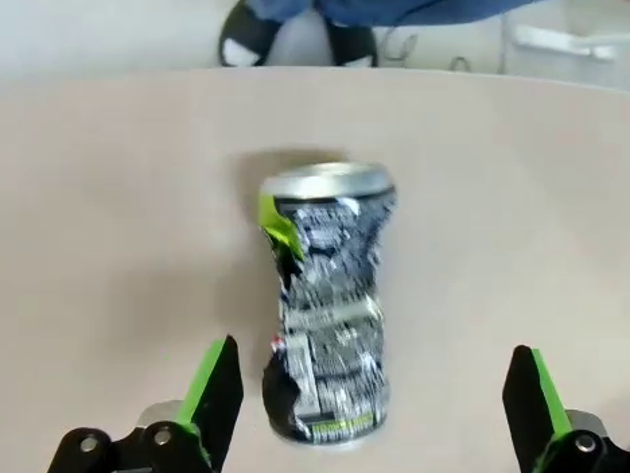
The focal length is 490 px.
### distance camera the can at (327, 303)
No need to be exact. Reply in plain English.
Along the camera's viewing axis, the can at (327, 303) is 18 cm out.

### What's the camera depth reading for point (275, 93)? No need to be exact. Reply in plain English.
The image puts point (275, 93) at a depth of 20 cm.

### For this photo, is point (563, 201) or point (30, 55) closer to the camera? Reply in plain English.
In the comparison between point (563, 201) and point (30, 55), the closer to the camera is point (563, 201).

